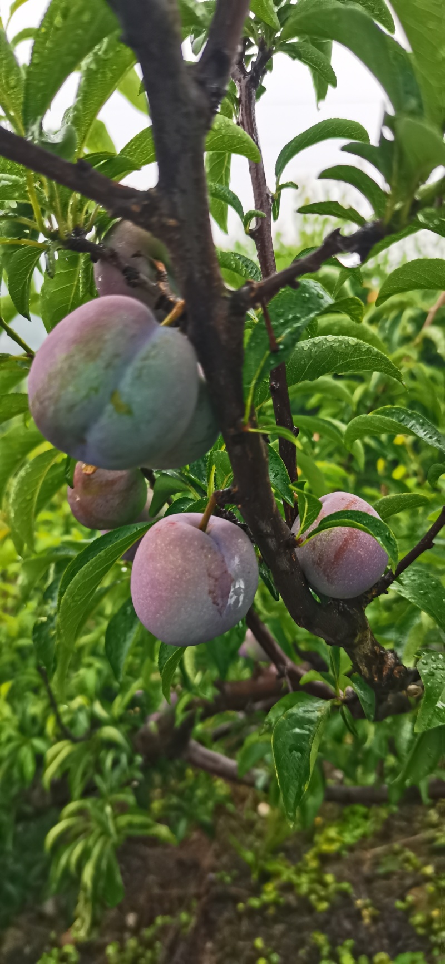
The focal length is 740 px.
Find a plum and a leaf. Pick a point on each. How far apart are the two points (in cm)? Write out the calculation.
Plum: pixel (113, 384), depth ~ 21.1 cm
Leaf: pixel (297, 747), depth ~ 36.8 cm
Difference across the image ~ 17.4 cm
Depth difference = 36.8 - 21.1 = 15.7 cm
Straight-line distance = sqrt(difference across the image**2 + depth difference**2) = sqrt(17.4**2 + 15.7**2) = 23.4 cm
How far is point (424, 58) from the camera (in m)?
0.214
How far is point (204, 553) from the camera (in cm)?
28.9
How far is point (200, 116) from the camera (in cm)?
20.3
